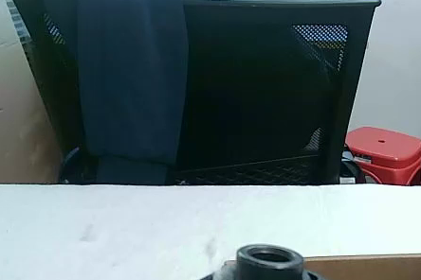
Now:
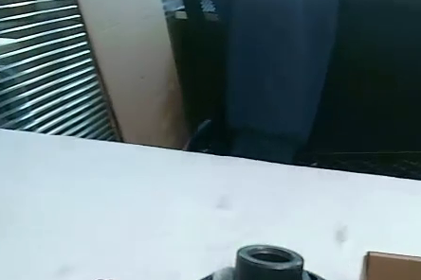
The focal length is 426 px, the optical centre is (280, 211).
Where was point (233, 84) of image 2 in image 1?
[89, 110]
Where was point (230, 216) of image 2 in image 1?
[95, 246]
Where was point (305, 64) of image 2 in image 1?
[162, 85]
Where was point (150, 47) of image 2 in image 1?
[4, 76]
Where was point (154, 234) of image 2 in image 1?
[7, 279]
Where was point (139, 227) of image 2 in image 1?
out of view
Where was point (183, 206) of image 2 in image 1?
[41, 244]
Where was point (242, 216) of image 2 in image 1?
[108, 245]
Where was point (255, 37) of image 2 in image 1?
[105, 60]
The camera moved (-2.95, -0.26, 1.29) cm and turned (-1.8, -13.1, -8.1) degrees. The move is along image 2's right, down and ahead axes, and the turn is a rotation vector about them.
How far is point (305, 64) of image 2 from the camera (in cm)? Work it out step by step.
Match in image 1: (162, 85)
Lens distortion: small
Corrected for the turn = (162, 85) rotated by (1.8, 13.1, 8.1) degrees = (281, 66)
Disparity in x = 281 - 305 = -24 px
Pixels from centre = 281 - 280 = 1 px
Depth = (focal length * move right - pixels from centre * move ahead) / disparity = (426 * (-2.95) - 1 * 1.29) / (-24) = (-1256.7 - 1.29) / (-24) = -1257.99 / (-24) = 52.4 cm
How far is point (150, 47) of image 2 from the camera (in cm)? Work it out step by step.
Match in image 1: (4, 76)
Lens distortion: small
Corrected for the turn = (4, 76) rotated by (1.8, 13.1, 8.1) degrees = (144, 48)
Disparity in x = 144 - 150 = -6 px, too small to triangulate
Depth by eye: about 167.7 cm
